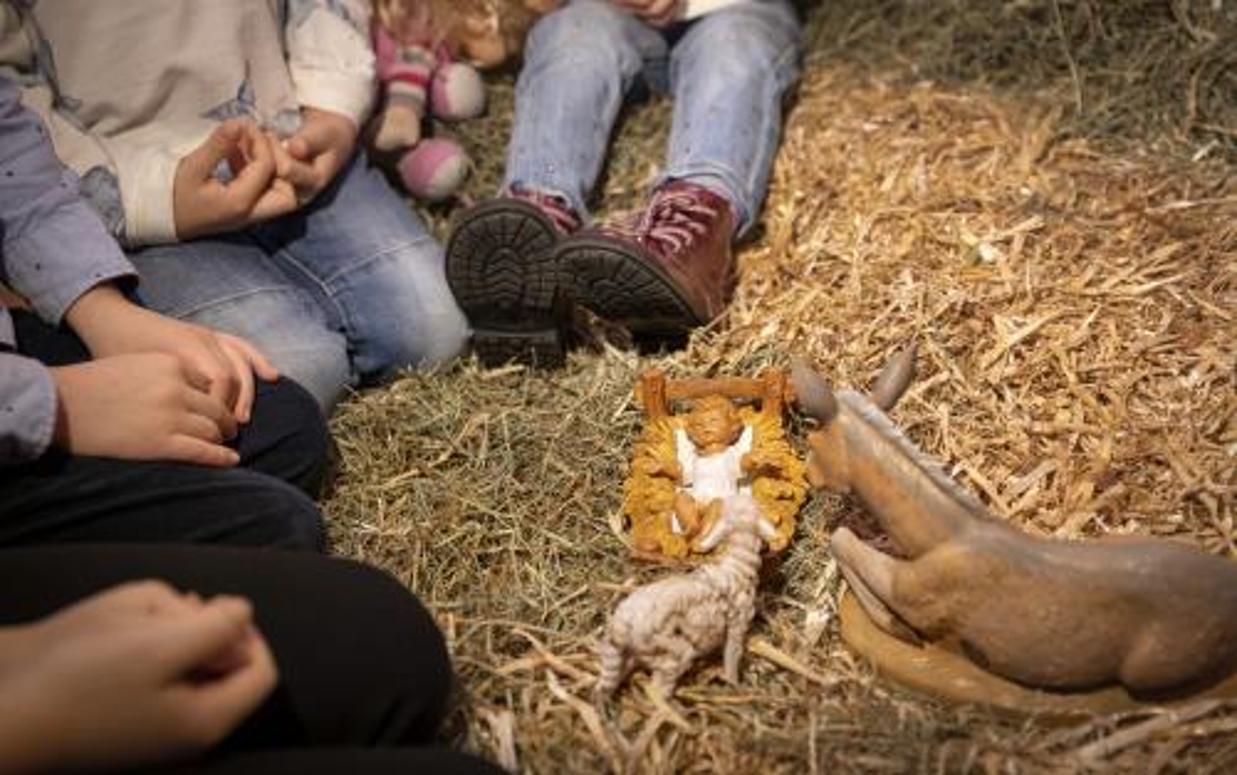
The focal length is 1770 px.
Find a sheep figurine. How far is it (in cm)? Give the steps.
Location: (689, 610)
Edge pixels: (599, 706), (768, 526)
Size in pixels = √((768 − 599)² + (706 − 526)²) = 247 px
True size ≈ 17.3 cm
Depth = focal length × true size / size in pixels = 1770 × 17.3 / 247 = 124.0 cm
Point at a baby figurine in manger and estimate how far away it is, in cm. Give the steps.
Location: (711, 461)
Edge pixels: (632, 548), (785, 377)
Size in pixels = √((785 − 632)² + (548 − 377)²) = 229 px
True size ≈ 17.5 cm
Depth = focal length × true size / size in pixels = 1770 × 17.5 / 229 = 135.3 cm
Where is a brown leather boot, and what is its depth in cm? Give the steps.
Location: (513, 278)
Edge pixels: (505, 196), (520, 362)
Size in pixels = √((520 − 505)² + (362 − 196)²) = 167 px
True size ≈ 14.0 cm
Depth = focal length × true size / size in pixels = 1770 × 14.0 / 167 = 148.4 cm
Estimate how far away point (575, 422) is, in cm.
151.2
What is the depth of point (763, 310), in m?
1.58
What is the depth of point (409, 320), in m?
1.58
